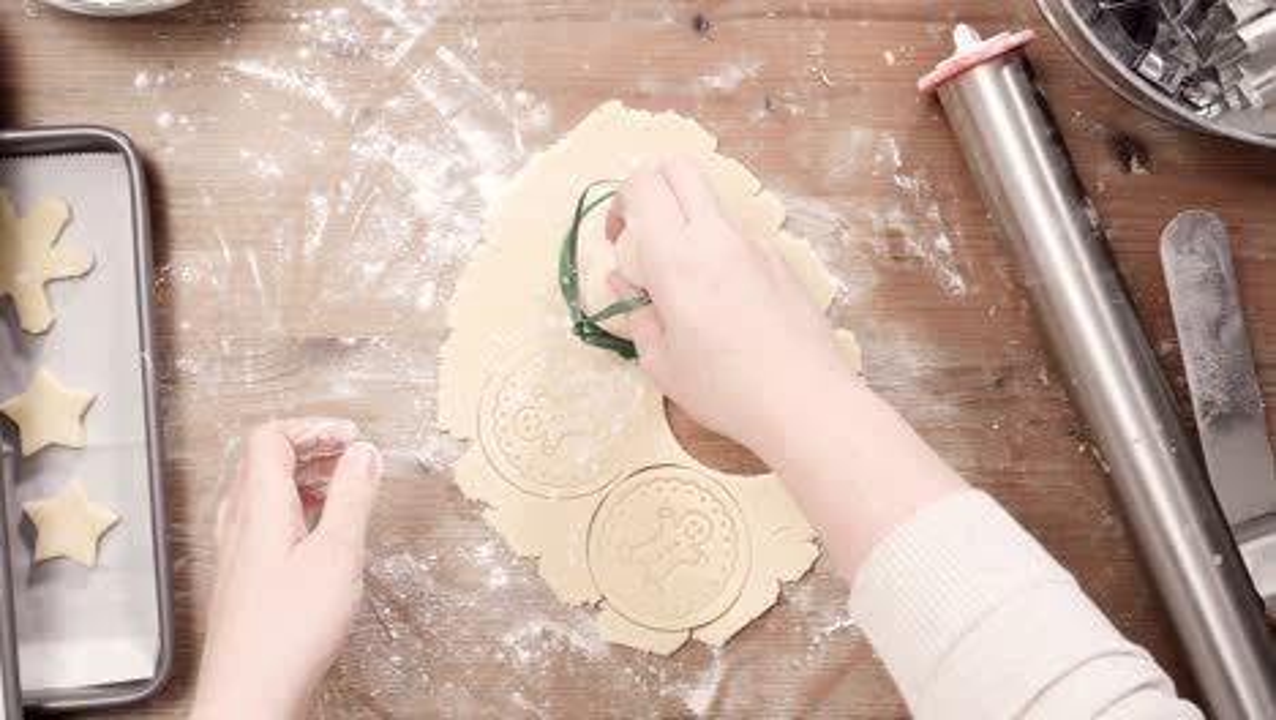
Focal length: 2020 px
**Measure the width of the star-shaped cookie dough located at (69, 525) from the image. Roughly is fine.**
40 mm

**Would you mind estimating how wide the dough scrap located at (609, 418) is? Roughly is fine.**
204 mm

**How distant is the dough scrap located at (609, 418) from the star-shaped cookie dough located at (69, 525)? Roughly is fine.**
265 mm

